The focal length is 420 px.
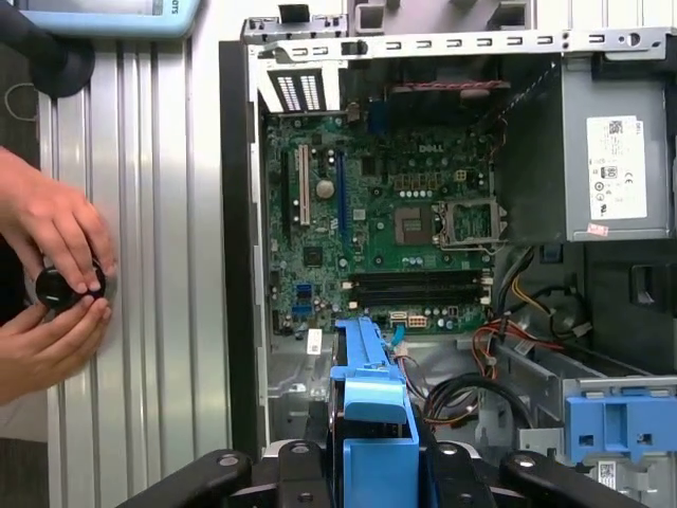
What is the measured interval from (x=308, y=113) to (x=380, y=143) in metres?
0.084

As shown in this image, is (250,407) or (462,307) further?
(462,307)

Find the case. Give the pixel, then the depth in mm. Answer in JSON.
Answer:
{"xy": [238, 265], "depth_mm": 306}

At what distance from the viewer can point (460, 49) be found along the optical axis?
301mm

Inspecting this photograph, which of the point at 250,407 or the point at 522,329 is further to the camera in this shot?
the point at 522,329

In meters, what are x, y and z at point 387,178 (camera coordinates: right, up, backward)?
(0.054, 0.089, -0.457)

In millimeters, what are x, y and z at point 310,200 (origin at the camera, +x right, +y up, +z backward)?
(-31, 65, -459)

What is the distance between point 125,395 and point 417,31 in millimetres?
539

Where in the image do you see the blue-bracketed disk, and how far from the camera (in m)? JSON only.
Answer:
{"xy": [372, 423], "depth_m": 0.124}

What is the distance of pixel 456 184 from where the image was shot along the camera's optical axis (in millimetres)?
457

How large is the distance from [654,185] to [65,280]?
21.43 inches

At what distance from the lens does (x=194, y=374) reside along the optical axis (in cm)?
48.4

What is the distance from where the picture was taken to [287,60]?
31.5cm

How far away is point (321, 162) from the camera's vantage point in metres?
0.455

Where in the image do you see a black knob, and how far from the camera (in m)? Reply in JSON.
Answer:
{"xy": [71, 286], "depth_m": 0.424}

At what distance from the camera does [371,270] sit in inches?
18.12

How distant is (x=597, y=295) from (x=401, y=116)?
0.283m

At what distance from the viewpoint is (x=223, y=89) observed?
305 mm

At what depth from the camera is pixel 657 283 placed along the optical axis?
0.317 meters

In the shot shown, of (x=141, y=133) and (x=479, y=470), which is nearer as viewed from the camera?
(x=479, y=470)
